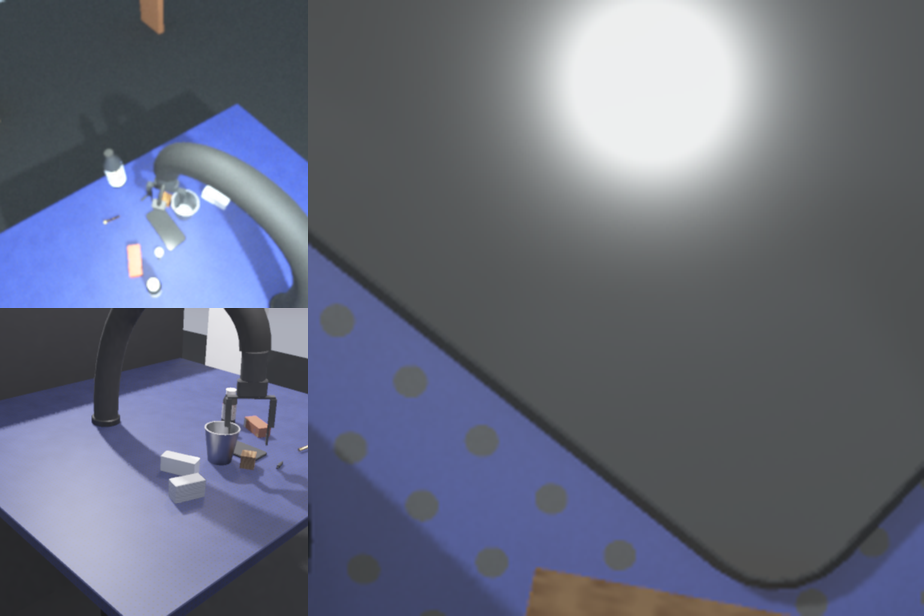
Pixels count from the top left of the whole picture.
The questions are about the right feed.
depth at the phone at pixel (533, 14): 6.3 inches
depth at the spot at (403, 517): 7.1 inches
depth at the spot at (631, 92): 6.4 inches
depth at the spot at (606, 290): 6.6 inches
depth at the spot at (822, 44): 6.3 inches
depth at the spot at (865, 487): 6.7 inches
